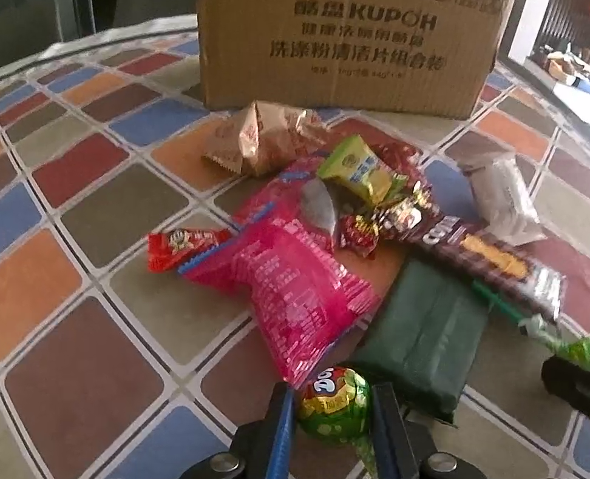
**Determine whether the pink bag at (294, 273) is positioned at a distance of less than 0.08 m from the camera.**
no

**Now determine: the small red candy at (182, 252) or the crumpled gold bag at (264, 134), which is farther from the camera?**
The farther one is the crumpled gold bag.

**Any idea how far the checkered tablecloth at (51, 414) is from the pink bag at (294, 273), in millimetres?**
Roughly 122 mm in a straight line.

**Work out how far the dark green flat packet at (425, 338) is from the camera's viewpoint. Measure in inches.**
It's about 5.5 in away.

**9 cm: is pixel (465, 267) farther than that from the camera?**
yes

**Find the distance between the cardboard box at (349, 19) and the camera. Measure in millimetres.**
Looks like 231 mm.

